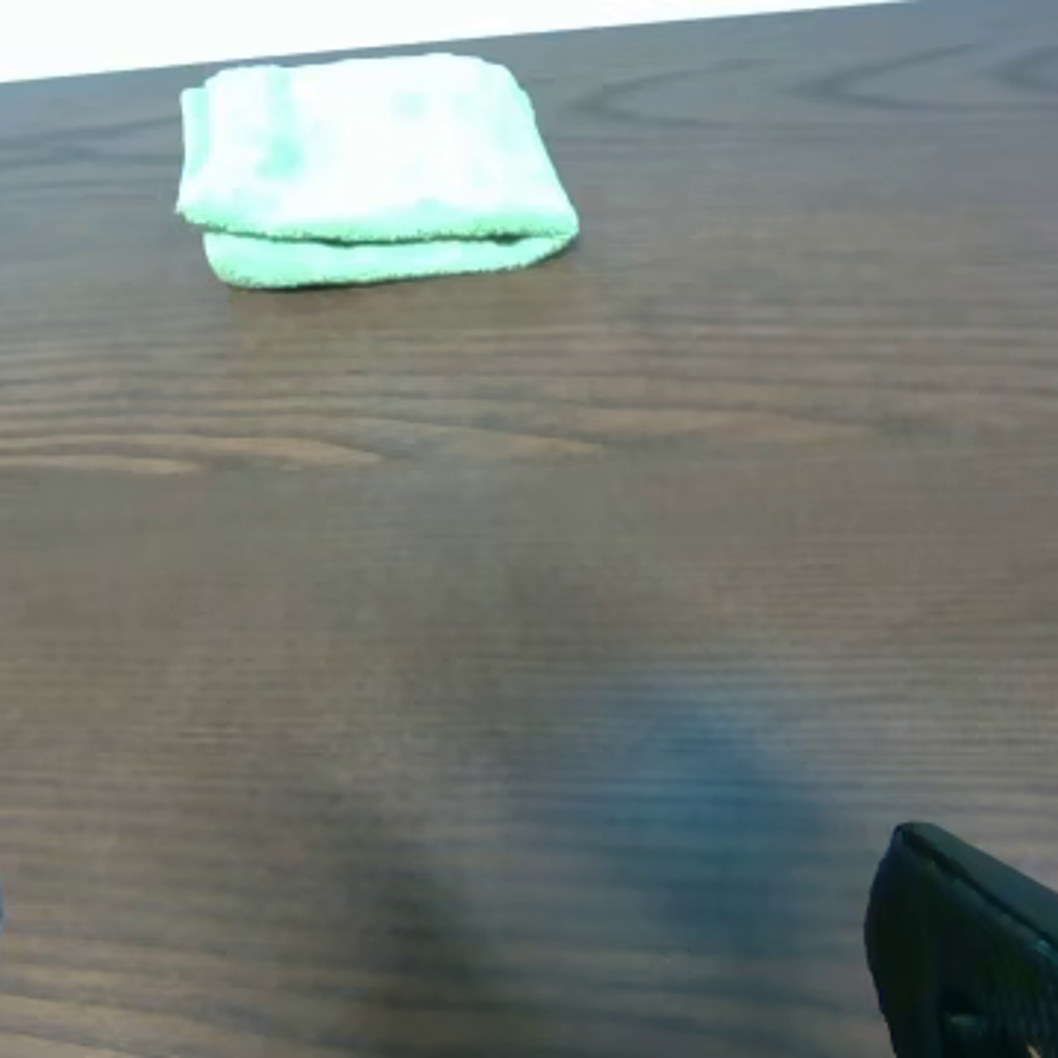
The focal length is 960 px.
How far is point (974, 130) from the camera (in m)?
0.424
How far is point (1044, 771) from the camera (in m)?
0.222
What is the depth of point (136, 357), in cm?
37.0
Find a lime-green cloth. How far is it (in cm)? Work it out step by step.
Pixel: (365, 177)
Edges: (181, 183), (548, 159)
Size in pixels = √((548 − 181)² + (183 − 159)²) = 368 px
Real size ≈ 14.7 cm
Distance = focal length × real size / size in pixels = 960 × 14.7 / 368 = 38.3 cm
